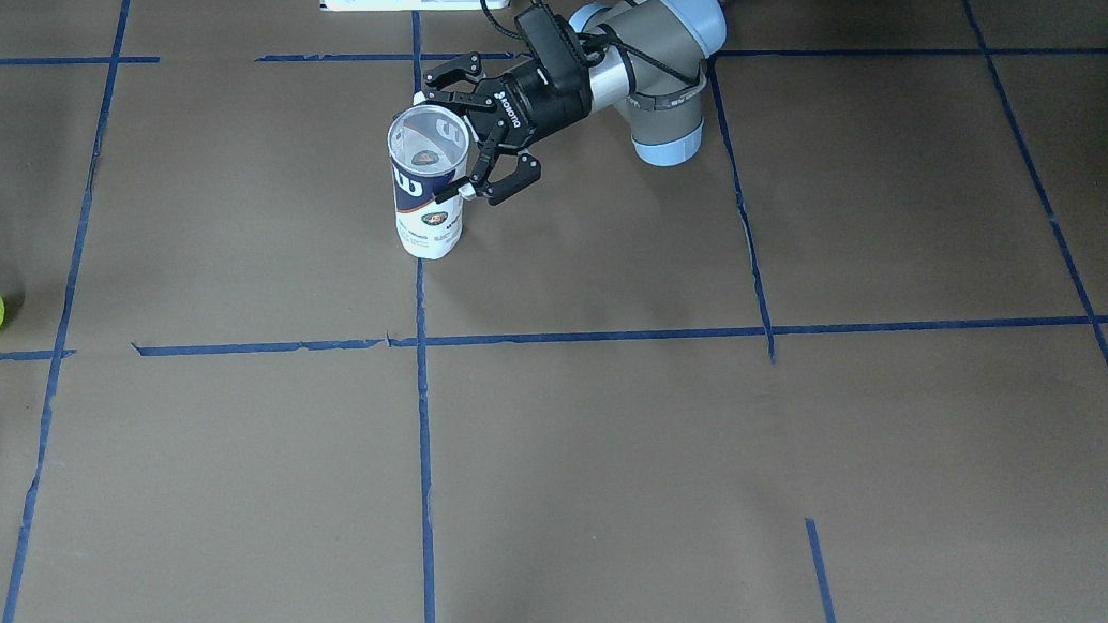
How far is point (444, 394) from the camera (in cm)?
81.3
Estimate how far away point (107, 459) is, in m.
0.77
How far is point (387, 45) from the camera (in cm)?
100.7
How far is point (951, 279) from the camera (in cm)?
89.4
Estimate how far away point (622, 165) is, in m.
0.94
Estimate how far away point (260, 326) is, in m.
0.84
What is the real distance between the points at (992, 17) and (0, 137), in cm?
136.4
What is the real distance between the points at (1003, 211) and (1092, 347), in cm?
18.5
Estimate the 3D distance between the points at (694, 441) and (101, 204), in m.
0.74
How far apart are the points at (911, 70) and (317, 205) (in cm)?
82.8
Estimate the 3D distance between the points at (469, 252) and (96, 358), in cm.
43.1
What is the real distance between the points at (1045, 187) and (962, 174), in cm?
10.8
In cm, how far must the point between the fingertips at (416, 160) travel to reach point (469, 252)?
19.3
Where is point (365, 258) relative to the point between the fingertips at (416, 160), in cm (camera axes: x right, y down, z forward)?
-7.1, 9.7, 15.5
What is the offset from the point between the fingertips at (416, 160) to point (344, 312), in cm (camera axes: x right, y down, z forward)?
-9.1, 15.8, 12.4
